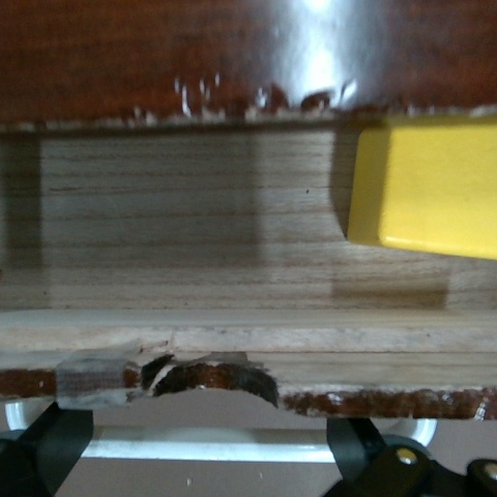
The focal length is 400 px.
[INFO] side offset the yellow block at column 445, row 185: 8.6 cm to the right
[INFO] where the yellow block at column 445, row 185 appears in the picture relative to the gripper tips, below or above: above
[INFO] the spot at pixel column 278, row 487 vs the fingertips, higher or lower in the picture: lower
